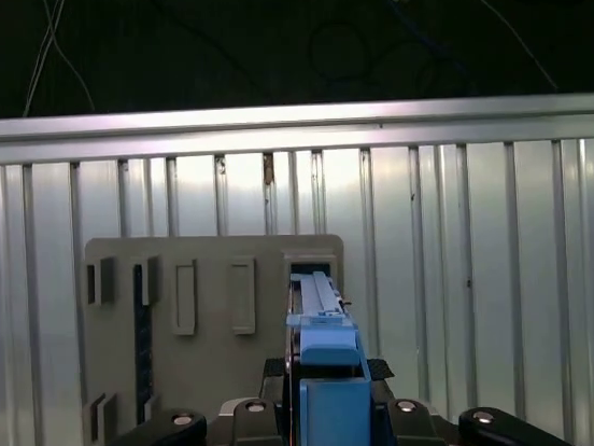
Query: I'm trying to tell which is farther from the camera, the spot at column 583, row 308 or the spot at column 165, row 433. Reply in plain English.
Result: Measured from the camera, the farther of the spot at column 583, row 308 and the spot at column 165, row 433 is the spot at column 583, row 308.
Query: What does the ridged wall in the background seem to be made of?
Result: Corrugated metal
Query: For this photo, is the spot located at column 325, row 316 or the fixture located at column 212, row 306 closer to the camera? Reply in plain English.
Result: Comparing the spot located at column 325, row 316 and the fixture located at column 212, row 306, the smaller distance from the camera belongs to the spot located at column 325, row 316.
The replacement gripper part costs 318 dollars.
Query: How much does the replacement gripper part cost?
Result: The replacement gripper part costs 318 dollars.
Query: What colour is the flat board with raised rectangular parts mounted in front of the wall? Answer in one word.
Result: Grey
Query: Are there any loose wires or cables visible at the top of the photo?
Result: Yes, there are.
